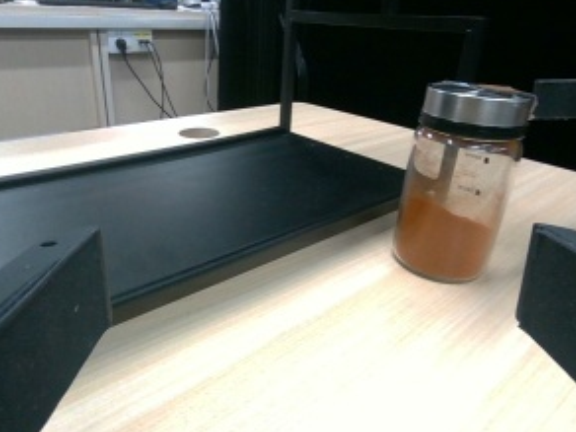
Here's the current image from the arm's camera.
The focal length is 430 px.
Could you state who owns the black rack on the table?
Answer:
The photo cannot show its owner.
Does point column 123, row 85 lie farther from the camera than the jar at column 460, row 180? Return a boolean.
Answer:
True
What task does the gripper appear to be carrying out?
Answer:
Possibly approaching a jar to grasp it
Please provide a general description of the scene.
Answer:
A glass jar with a metallic lid, partly filled with an orange-brown powder, stands on a light wooden table beside a flat black rack or tray. Dark gripper fingers are visible at the lower left and right edges. In the background there are a pale cabinet or desk, a power outlet with cables, and a dark area.
